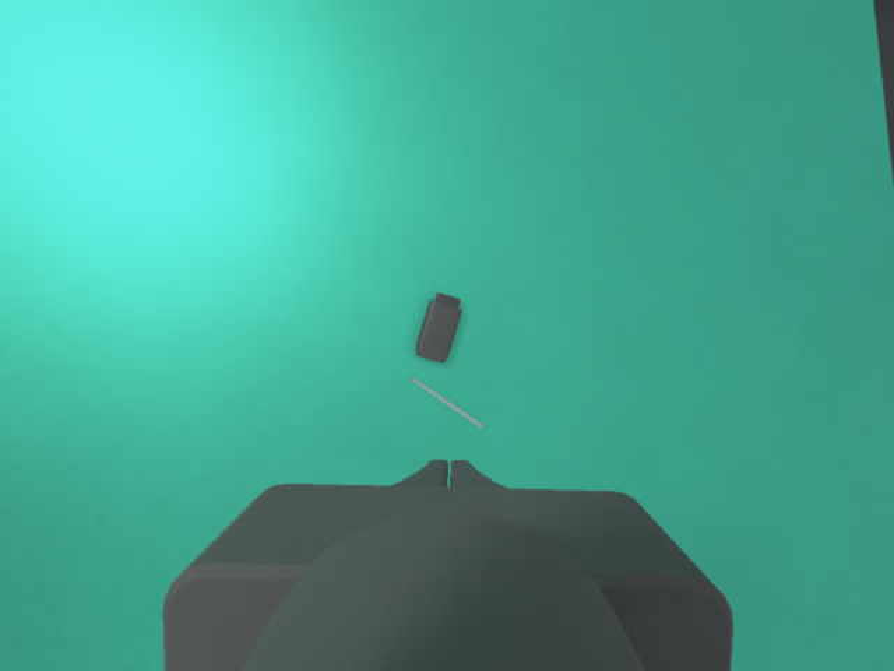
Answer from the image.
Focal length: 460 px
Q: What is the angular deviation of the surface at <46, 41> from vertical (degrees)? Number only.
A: 90
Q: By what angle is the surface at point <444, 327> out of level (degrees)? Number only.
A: 1
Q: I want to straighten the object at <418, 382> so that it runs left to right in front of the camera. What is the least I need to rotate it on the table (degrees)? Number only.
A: 36
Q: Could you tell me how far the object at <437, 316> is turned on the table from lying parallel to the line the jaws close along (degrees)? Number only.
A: 74
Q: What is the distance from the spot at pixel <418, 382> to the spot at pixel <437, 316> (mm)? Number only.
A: 49
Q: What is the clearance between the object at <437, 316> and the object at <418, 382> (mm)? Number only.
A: 15
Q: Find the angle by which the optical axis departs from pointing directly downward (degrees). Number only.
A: 11
